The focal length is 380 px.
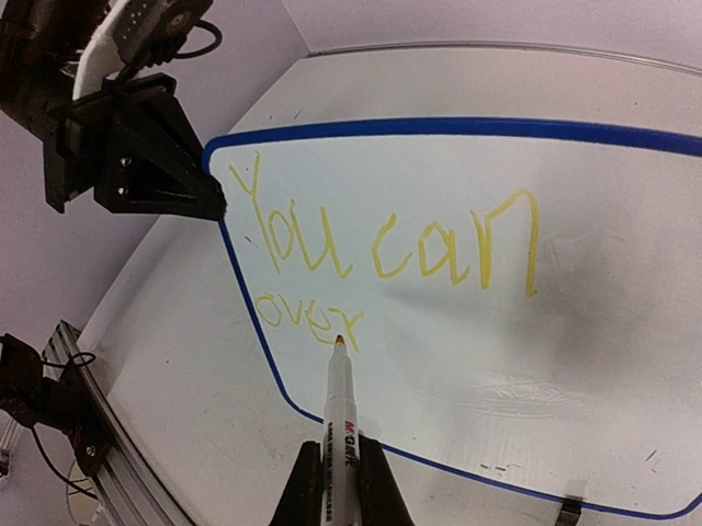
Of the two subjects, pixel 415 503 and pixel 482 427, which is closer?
pixel 482 427

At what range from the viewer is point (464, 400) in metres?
0.178

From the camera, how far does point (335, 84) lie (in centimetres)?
59.4

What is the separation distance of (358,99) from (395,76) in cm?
7.2

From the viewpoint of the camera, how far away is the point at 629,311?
11.0 cm

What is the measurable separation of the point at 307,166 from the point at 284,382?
0.569 feet

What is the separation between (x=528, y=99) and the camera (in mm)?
392

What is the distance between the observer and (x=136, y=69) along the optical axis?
16.8 cm

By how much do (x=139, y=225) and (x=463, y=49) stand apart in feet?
2.004

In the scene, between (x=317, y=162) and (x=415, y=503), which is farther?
(x=415, y=503)

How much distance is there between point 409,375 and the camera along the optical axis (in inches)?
7.49

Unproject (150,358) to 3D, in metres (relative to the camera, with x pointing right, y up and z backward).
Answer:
(-0.239, -0.117, -0.418)

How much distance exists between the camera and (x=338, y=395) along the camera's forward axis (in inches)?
4.58

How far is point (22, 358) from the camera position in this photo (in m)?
0.324

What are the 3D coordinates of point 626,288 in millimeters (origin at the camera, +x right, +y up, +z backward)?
(100, -8, -107)

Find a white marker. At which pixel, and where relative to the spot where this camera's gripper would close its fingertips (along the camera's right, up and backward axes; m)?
[337,400], offset (-0.004, 0.008, -0.020)

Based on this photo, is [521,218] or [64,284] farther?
[64,284]

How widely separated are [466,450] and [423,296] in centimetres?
11.1
